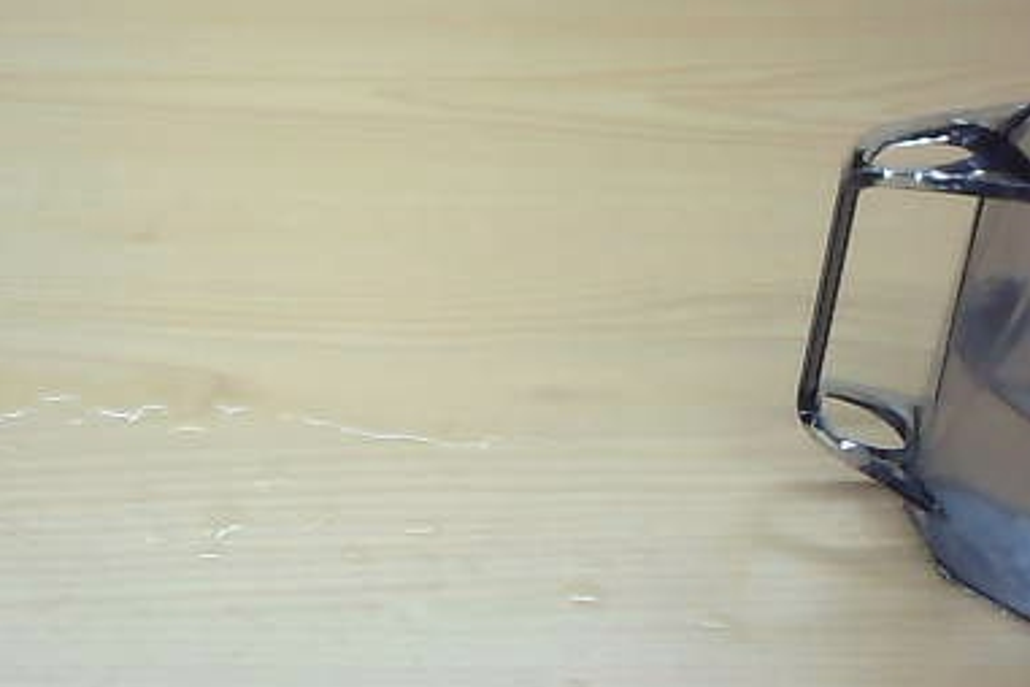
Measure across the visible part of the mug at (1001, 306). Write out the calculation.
Actual span ≈ 11.2 cm
Edges: (1001, 112), (1001, 604)
Span in pixels = 604 − 112 = 492 px
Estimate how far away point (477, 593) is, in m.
0.283
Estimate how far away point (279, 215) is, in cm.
41.8
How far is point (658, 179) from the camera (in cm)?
44.7
